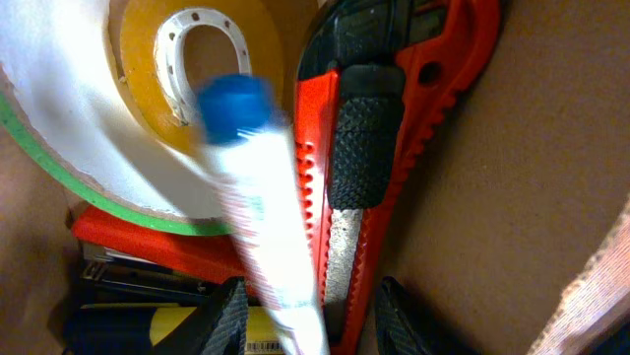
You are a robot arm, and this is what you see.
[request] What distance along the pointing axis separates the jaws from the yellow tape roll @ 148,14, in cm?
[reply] 3.7 cm in the pointing direction.
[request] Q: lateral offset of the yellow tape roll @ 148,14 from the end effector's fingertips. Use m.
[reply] About 0.050 m left, I think.
